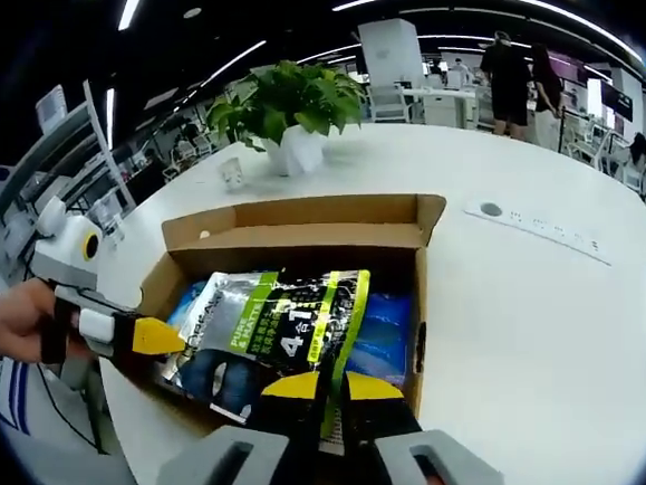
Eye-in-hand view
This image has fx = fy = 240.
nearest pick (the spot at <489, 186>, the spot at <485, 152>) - the spot at <489, 186>
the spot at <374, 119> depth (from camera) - 280 centimeters
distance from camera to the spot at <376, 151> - 61 centimeters
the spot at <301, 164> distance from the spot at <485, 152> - 50 centimeters
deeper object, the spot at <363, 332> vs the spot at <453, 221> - the spot at <453, 221>
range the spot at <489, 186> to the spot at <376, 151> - 33 centimeters
